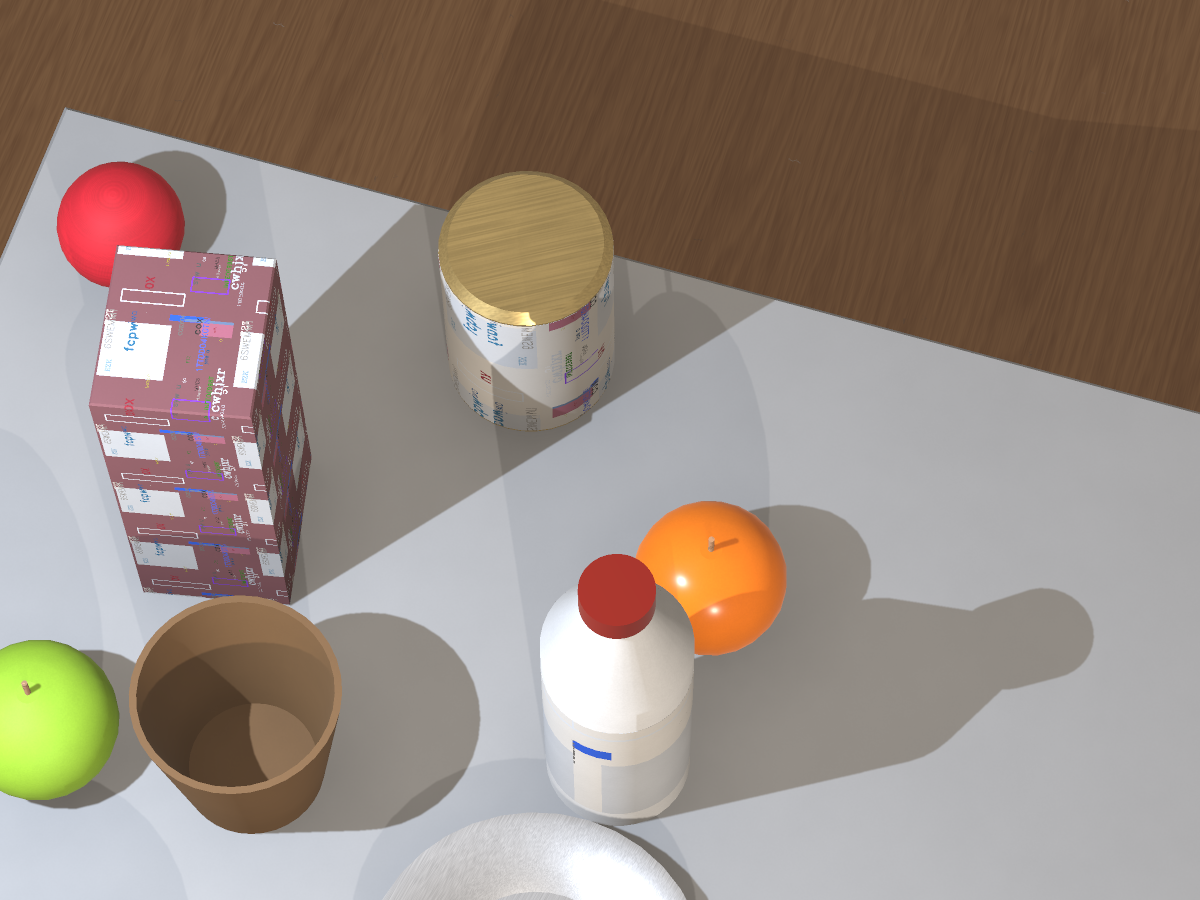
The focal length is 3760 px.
How far does the spot at (549,33) lie from the point of view of this shot?
Answer: 2.51 metres
Distance of the ball at (117,217) from the lens?
Answer: 1.65 metres
What is the depth value of the spot at (235,548)?
Answer: 1.58 metres
What's the depth to the box at (202,422)?
Answer: 1.47 metres
Between the cup at (239,709) and the bottle at (617,693), what's the distance?
Answer: 0.21 metres
distance from camera to the bottle at (617,693)?
Answer: 1.47 metres
Verify: the spot at (42,45) has smaller depth from the camera than the spot at (496,406).
Answer: no
